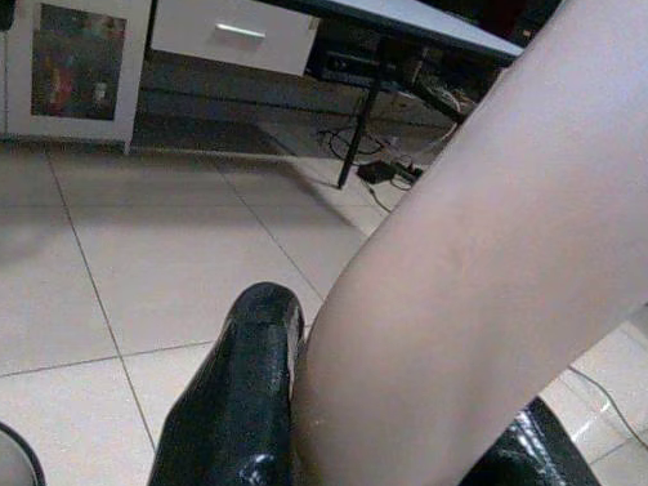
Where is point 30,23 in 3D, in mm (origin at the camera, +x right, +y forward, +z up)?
(-674, 1158, 502)

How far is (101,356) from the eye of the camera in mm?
876

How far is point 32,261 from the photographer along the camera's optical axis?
100.0 centimetres

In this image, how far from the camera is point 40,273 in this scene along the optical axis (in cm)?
98.1

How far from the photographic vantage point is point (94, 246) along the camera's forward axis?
1.090m

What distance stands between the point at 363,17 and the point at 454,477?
916 mm

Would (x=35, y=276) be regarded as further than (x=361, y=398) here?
Yes

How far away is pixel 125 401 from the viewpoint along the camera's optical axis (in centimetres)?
82.3

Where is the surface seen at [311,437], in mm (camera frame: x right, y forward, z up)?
(-2, 62, -23)

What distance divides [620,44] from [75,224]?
47.96 inches

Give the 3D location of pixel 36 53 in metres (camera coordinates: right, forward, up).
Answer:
(-0.682, 1.197, 0.449)

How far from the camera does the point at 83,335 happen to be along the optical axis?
0.897 metres

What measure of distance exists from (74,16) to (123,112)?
0.260 m

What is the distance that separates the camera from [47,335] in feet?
2.868

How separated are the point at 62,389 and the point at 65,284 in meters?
0.245

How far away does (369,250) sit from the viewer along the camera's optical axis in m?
0.065

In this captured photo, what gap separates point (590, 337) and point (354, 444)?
0.113 feet

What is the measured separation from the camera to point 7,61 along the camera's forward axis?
3.860ft

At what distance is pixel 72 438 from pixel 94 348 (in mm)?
175
